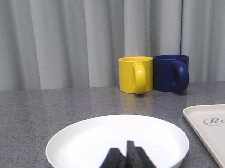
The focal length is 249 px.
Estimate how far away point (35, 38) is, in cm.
66.1
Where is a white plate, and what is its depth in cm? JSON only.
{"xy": [84, 143], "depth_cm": 36.8}
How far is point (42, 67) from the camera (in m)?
0.686
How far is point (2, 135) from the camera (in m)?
0.414
